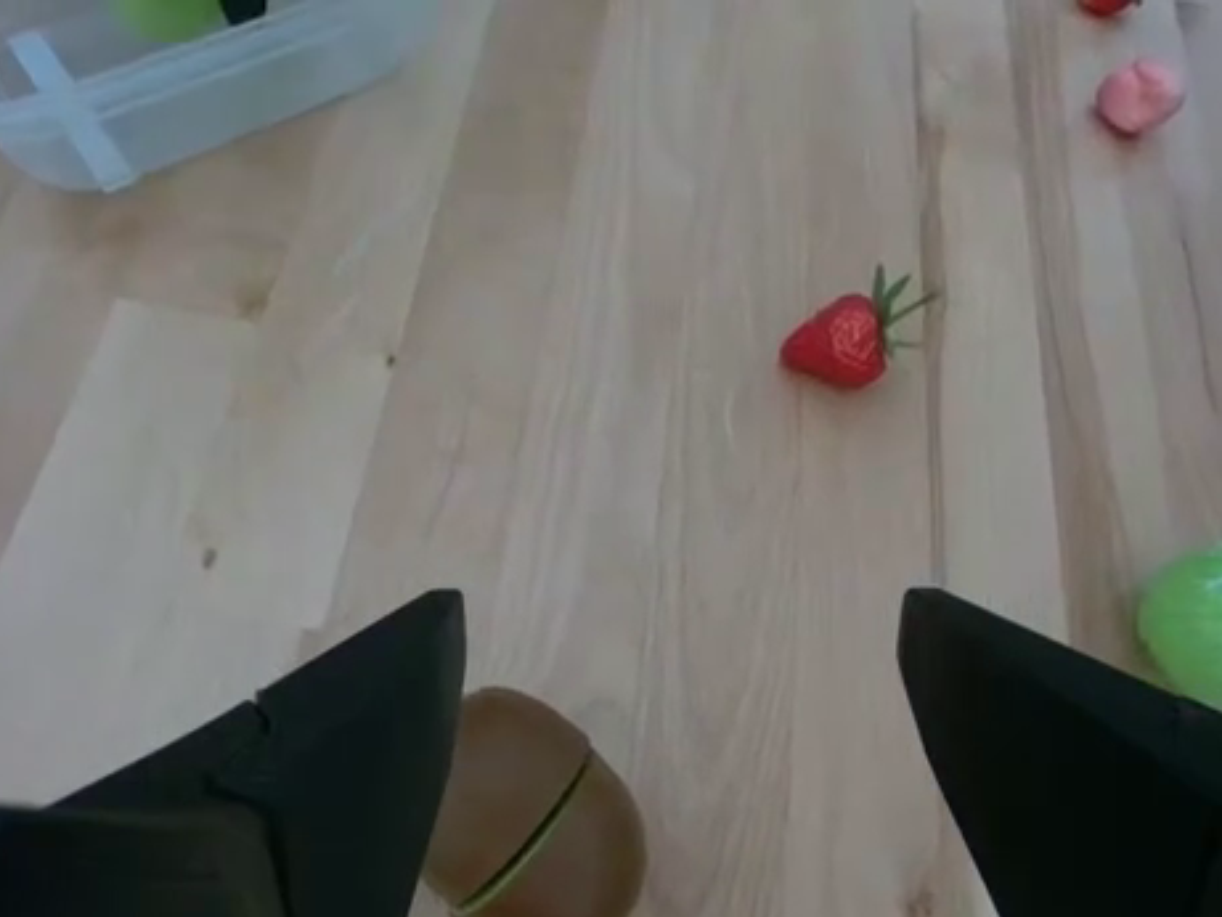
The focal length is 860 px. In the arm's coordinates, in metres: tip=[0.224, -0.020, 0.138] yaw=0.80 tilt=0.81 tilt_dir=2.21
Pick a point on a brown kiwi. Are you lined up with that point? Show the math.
Brown kiwi: pixel (531, 838)
Spot straight below the gripper: (585, 759)
Gap right in the image ~ -0.013 m
Gap up in the image ~ -0.018 m
Image right, in the arm's axes = (cos(yaw), sin(yaw)) = (cos(0.80), sin(0.80)) = (0.697, 0.717)
Image up, in the arm's axes = (-sin(yaw), cos(yaw)) = (-0.717, 0.697)
Move = gap right * image right + gap up * image up = -0.013 * (0.697, 0.717) + (-0.018) * (-0.717, 0.697) = (0.004, -0.022) m
Goal = tip + move = (0.224, -0.020) + (0.004, -0.022) = (0.228, -0.042) m
Distance to move = sqrt(0.004**2 + (-0.022)**2) = 0.022 m
Lined up (within 0.02 m)? 0.022 >= 0.02, so no
